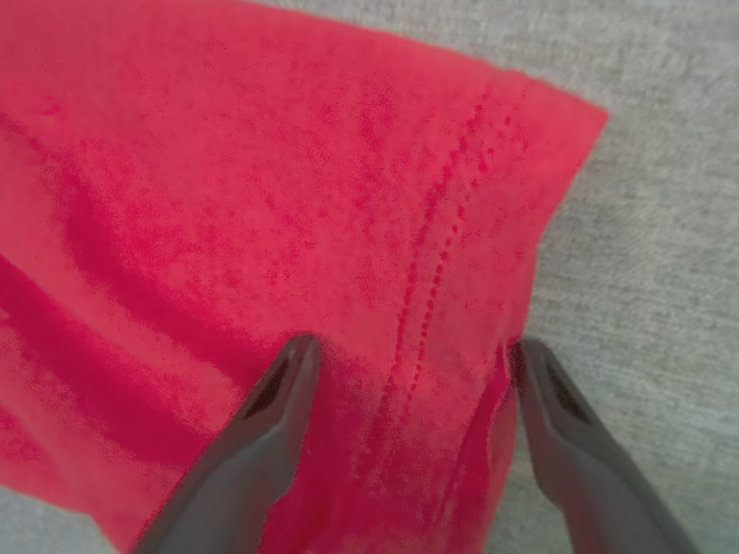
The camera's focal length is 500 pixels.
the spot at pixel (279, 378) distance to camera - 94 millimeters.
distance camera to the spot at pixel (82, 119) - 119 millimeters.
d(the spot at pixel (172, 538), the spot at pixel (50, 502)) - 117 millimeters.
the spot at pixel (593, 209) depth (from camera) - 88 millimeters.
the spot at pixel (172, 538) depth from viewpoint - 62 millimeters.
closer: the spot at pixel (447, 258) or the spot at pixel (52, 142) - The spot at pixel (447, 258).
